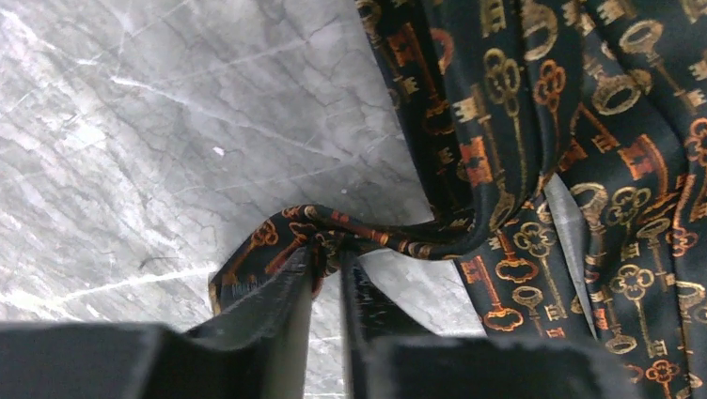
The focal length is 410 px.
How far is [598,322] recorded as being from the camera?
129mm

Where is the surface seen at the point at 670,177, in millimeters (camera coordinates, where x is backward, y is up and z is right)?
(-98, 5, 76)

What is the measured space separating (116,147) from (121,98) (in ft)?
0.072

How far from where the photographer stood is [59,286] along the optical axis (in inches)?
8.32

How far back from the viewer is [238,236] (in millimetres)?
162

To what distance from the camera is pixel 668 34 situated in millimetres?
94

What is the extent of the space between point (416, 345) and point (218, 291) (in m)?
0.152

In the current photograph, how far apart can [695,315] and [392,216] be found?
95 millimetres

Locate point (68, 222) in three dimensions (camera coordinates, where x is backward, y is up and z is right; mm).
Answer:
(-187, -11, -135)

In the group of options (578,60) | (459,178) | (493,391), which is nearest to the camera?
(493,391)

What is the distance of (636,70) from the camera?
0.098m

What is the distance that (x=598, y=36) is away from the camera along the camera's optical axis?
9.9 centimetres

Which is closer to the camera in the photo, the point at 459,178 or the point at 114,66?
the point at 459,178

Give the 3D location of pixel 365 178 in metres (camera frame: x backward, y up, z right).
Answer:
(-0.136, 0.007, 0.004)

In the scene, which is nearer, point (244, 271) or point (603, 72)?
point (603, 72)

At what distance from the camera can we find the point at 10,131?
17.2 centimetres

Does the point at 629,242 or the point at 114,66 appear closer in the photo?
the point at 629,242

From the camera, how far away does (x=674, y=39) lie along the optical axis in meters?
0.094

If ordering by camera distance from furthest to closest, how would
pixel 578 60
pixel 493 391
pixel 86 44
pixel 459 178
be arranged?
pixel 86 44, pixel 459 178, pixel 578 60, pixel 493 391

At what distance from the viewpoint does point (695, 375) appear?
0.129 meters

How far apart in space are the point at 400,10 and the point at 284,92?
0.046 meters

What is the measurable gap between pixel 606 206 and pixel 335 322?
0.360ft
